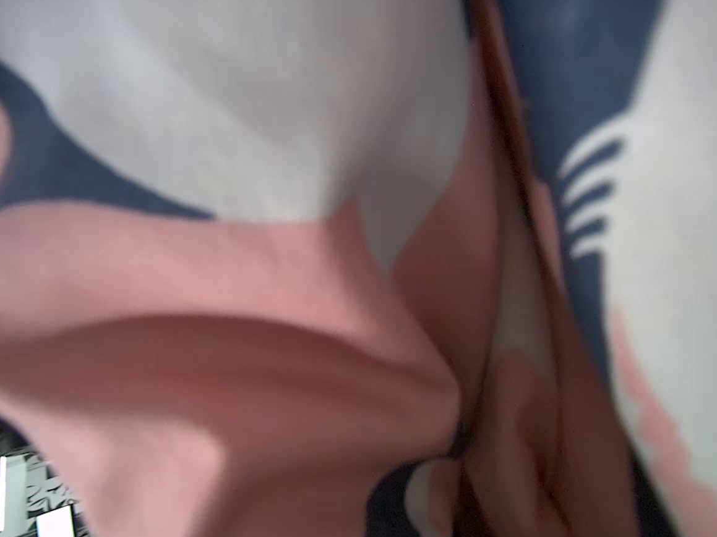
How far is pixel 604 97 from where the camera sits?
4.9 centimetres

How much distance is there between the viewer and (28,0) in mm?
50

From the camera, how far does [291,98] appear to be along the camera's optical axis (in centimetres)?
4.9

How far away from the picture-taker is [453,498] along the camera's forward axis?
0.07 meters

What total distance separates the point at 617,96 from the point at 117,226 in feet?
0.21

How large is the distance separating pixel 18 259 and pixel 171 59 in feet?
0.10

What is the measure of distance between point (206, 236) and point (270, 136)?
14 millimetres

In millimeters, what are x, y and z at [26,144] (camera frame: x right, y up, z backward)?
(-39, 14, -54)

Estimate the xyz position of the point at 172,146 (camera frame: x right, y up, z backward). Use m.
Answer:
(-0.021, 0.013, -0.051)

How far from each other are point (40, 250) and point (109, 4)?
1.10 inches

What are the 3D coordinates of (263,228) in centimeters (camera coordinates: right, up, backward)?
(-1.1, 0.4, -5.3)

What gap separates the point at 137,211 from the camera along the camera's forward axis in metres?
0.05

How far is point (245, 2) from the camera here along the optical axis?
4.7 centimetres

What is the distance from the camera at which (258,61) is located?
0.05m

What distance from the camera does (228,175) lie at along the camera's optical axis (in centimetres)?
5.2

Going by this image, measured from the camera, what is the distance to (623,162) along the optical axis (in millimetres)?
49

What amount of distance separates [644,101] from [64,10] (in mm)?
66

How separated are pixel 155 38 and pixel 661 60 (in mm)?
57
